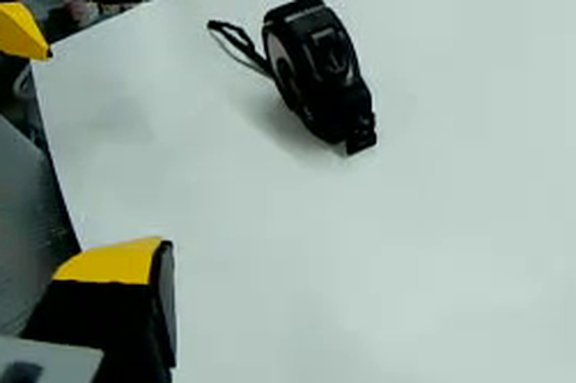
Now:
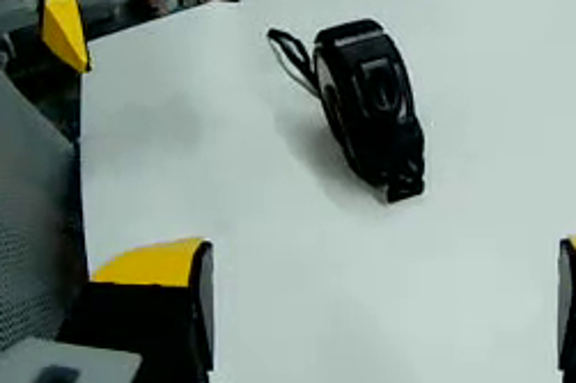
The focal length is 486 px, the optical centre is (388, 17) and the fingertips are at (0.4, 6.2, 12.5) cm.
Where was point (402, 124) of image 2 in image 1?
[350, 85]
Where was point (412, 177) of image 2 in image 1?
[366, 130]
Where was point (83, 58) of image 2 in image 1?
[44, 47]
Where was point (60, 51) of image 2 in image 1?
[16, 48]
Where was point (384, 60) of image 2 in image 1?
[330, 30]
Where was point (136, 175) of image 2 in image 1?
[106, 164]
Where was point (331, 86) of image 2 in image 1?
[283, 58]
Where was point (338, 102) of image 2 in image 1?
[291, 71]
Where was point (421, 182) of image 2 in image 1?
[373, 134]
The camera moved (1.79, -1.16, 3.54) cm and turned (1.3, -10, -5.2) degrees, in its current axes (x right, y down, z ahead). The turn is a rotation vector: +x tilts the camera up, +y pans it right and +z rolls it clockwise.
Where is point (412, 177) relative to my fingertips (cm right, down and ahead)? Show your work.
Match in image 1: (366, 130)
Lens distortion: too large to triangulate
Estimated depth ≈ 27.6 cm
Right of the camera ≈ 1.5 cm
Down from the camera ≈ 9.4 cm
Offset = (right, down, depth) − fingertips = (1.5, 9.4, 27.6) − (0.4, 6.2, 12.5) = (1.1, 3.2, 15.1) cm
Between the fingers? no
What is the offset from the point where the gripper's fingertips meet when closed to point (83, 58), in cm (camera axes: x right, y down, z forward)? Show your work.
Match in image 1: (44, 47)
Lens distortion: too large to triangulate
Estimated depth ≈ 22.9 cm
Right of the camera ≈ -16.8 cm
Down from the camera ≈ 2.2 cm
Offset = (right, down, depth) − fingertips = (-16.8, 2.2, 22.9) − (0.4, 6.2, 12.5) = (-17.2, -4.0, 10.4) cm
Between the fingers? no
